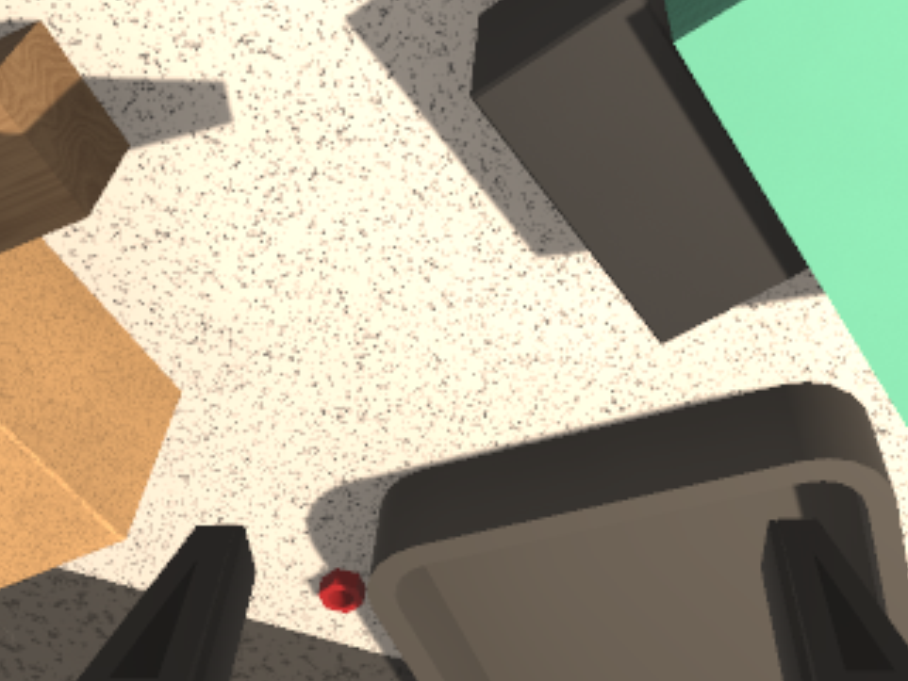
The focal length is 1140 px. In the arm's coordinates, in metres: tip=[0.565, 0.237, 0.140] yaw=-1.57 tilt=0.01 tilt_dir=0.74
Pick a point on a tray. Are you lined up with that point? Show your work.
Tray: at (637, 625)
Where the gripper would land: (523, 73)
Error right in the picture ≈ 0.033 m
Error up in the picture ≈ -0.190 m
Picture right, in the arm's axes = (cos(yaw), sin(yaw)) = (cos(-1.57), sin(-1.57)) = (0.001, -1.000)
Picture up, in the arm's axes = (-sin(yaw), cos(yaw)) = (1.000, 0.001)
Move = error right * picture right + error up * picture up = 0.033 * (0.001, -1.000) + (-0.190) * (1.000, 0.001) = (-0.190, -0.033) m
New position = tip + move = (0.565, 0.237) + (-0.190, -0.033) = (0.375, 0.204) m
Length of the move = sqrt((-0.190)^2 + (-0.033)^2) = 0.193 m
Lined up (within 0.02 m)? 0.193 >= 0.02, so no
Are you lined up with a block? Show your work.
Block: at (864, 125)
Where the gripper would land: (523, 73)
Error right in the picture ≈ 0.063 m
Error up in the picture ≈ 0.013 m (measured parallel to the ground, though from here the point appears below the landing spot)
Picture right, in the arm's axes = (cos(yaw), sin(yaw)) = (cos(-1.57), sin(-1.57)) = (0.001, -1.000)
Picture up, in the arm's axes = (-sin(yaw), cos(yaw)) = (1.000, 0.001)
Move = error right * picture right + error up * picture up = 0.063 * (0.001, -1.000) + 0.013 * (1.000, 0.001) = (0.013, -0.063) m
New position = tip + move = (0.565, 0.237) + (0.013, -0.063) = (0.578, 0.174) m
Length of the move = sqrt(0.013^2 + (-0.063)^2) = 0.064 m
Lined up (within 0.02 m)? 0.064 >= 0.02, so no
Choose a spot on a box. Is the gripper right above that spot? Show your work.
Box: at (626, 137)
Where the gripper would land: (523, 73)
Error right in the picture ≈ 0.021 m
Error up in the picture ≈ 0.006 m (measured parallel to the ground, though from here the point appears below the landing spot)
Picture right, in the arm's axes = (cos(yaw), sin(yaw)) = (cos(-1.57), sin(-1.57)) = (0.001, -1.000)
Picture up, in the arm's axes = (-sin(yaw), cos(yaw)) = (1.000, 0.001)
Move = error right * picture right + error up * picture up = 0.021 * (0.001, -1.000) + 0.006 * (1.000, 0.001) = (0.006, -0.021) m
New position = tip + move = (0.565, 0.237) + (0.006, -0.021) = (0.571, 0.216) m
Length of the move = sqrt(0.006^2 + (-0.021)^2) = 0.022 m
Lined up (within 0.02 m)? 0.022 >= 0.02, so no
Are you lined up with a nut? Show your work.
Nut: at (343, 591)
Where the gripper would land: (523, 73)
Error right in the picture ≈ -0.062 m
Error up in the picture ≈ -0.175 m
Picture right, in the arm's axes = (cos(yaw), sin(yaw)) = (cos(-1.57), sin(-1.57)) = (0.001, -1.000)
Picture up, in the arm's axes = (-sin(yaw), cos(yaw)) = (1.000, 0.001)
Move = error right * picture right + error up * picture up = -0.062 * (0.001, -1.000) + (-0.175) * (1.000, 0.001) = (-0.175, 0.062) m
New position = tip + move = (0.565, 0.237) + (-0.175, 0.062) = (0.390, 0.299) m
Length of the move = sqrt((-0.175)^2 + 0.062^2) = 0.186 m
Lined up (within 0.02 m)? 0.186 >= 0.02, so no
